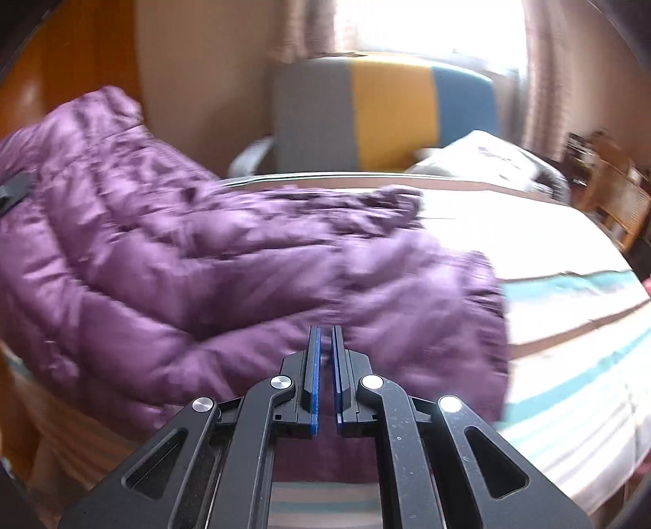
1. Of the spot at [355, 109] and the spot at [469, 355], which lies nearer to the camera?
Looking at the spot at [355, 109] and the spot at [469, 355], the camera sits closer to the spot at [469, 355].
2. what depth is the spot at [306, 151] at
The spot at [306, 151] is at a depth of 1.036 m.
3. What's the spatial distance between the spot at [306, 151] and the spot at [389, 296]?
Taking depth into account, the spot at [306, 151] and the spot at [389, 296] are 1.047 m apart.
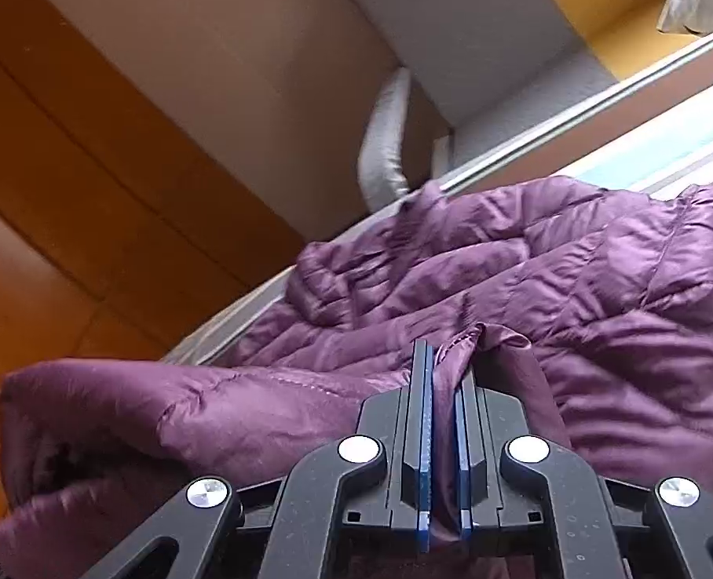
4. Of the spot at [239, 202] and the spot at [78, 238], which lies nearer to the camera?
Looking at the spot at [239, 202] and the spot at [78, 238], the camera sits closer to the spot at [78, 238].
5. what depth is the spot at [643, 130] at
The spot at [643, 130] is at a depth of 0.330 m.
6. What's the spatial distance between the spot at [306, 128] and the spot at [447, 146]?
Taking depth into account, the spot at [306, 128] and the spot at [447, 146] are 0.735 m apart.
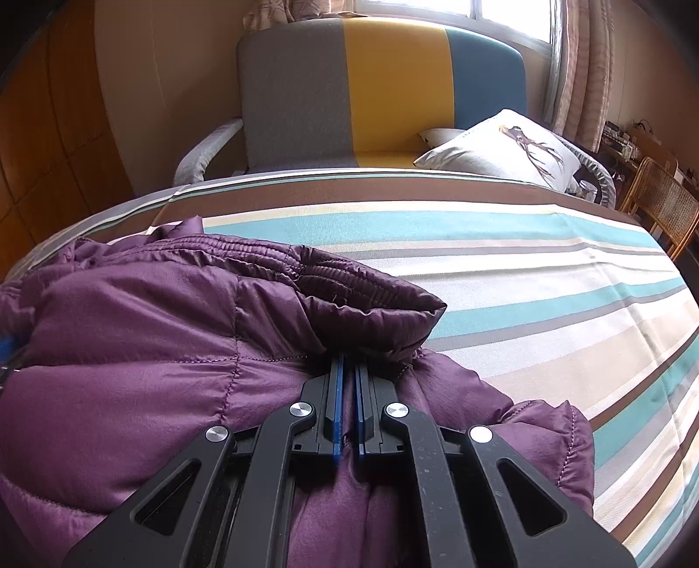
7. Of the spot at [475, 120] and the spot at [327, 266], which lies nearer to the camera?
Looking at the spot at [475, 120] and the spot at [327, 266], the camera sits closer to the spot at [327, 266].
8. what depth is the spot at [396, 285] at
The spot at [396, 285] is at a depth of 0.124 m.
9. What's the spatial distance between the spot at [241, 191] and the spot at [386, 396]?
Taking depth into account, the spot at [241, 191] and the spot at [386, 396] are 0.259 m apart.
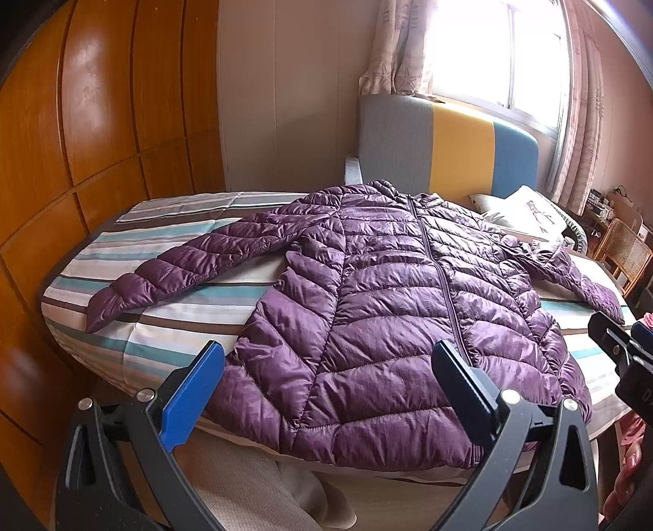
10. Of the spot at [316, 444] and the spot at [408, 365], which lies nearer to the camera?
Looking at the spot at [316, 444] and the spot at [408, 365], the camera sits closer to the spot at [316, 444].
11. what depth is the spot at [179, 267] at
The spot at [179, 267] is at a depth of 0.369 m.
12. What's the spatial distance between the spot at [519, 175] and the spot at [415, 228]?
Taking depth into account, the spot at [519, 175] and the spot at [415, 228] are 1.242 m apart.
